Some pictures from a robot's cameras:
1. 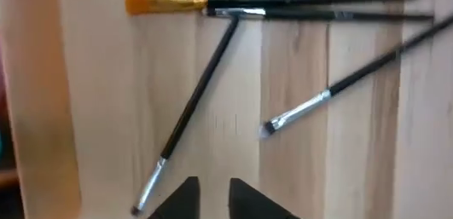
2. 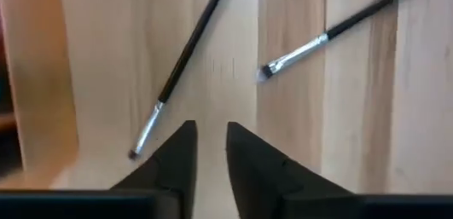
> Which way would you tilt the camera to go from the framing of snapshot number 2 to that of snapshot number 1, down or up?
up
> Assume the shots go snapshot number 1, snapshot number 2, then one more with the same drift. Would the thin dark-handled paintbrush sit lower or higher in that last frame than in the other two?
higher
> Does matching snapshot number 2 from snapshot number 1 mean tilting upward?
no
